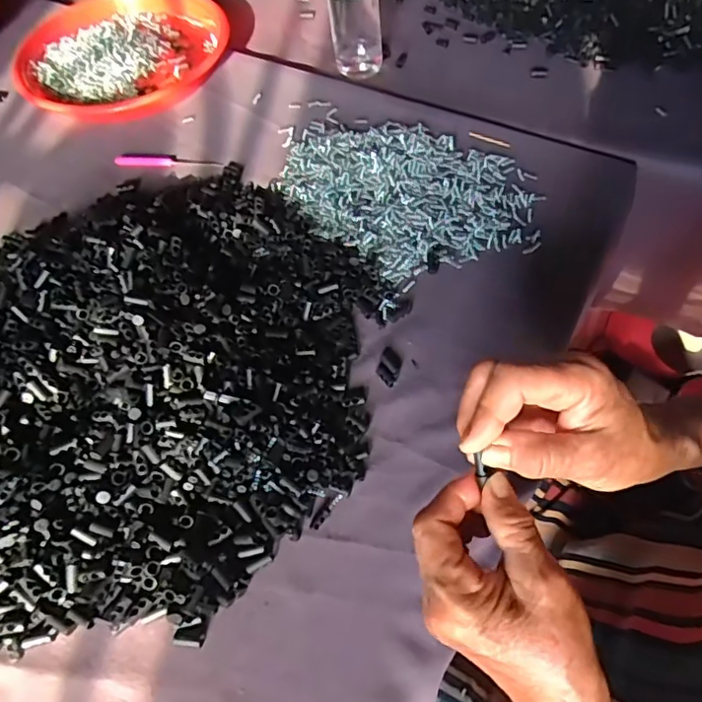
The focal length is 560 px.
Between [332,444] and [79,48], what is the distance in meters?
0.628

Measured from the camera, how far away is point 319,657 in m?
0.358

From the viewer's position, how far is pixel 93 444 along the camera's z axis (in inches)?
16.90

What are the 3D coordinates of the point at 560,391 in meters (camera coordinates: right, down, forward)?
(0.102, 0.020, 0.266)

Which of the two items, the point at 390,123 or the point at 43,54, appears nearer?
the point at 390,123

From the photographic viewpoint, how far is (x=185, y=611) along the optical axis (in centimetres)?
36.7

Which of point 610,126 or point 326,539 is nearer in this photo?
point 326,539

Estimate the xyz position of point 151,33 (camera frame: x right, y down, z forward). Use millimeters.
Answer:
(-251, -403, 732)

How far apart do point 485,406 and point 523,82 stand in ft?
1.729

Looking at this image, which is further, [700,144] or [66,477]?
[700,144]

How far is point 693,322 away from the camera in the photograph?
0.719 meters

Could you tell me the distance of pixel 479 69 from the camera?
0.678 metres

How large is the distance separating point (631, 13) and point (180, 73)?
55.4 centimetres

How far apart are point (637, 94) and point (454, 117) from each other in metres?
0.213

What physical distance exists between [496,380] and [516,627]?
0.361ft

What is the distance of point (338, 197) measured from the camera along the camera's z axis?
555mm

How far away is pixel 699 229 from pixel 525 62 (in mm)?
288

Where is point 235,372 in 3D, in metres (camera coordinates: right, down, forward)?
(-0.084, 0.016, 0.420)

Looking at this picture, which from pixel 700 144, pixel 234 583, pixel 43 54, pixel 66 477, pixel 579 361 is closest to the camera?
pixel 579 361

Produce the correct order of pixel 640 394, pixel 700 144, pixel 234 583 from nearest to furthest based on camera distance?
1. pixel 234 583
2. pixel 700 144
3. pixel 640 394

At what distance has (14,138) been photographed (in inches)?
25.63

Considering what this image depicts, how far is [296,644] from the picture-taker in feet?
1.189

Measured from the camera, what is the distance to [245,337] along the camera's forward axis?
0.445m
